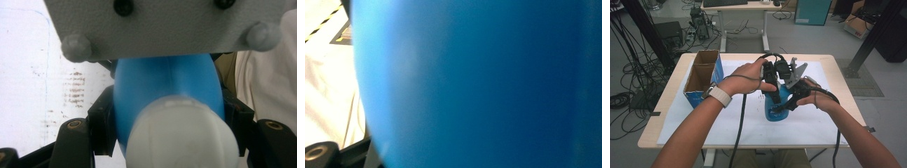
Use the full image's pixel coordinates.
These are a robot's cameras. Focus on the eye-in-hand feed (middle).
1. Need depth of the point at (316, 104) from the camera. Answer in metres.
0.306m
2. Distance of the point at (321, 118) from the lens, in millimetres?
299mm
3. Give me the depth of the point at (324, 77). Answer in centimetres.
35.2cm
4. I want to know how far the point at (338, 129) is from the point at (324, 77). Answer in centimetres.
12.9cm
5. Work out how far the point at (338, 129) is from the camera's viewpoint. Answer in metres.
0.315m
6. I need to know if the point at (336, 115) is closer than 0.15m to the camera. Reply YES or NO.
NO
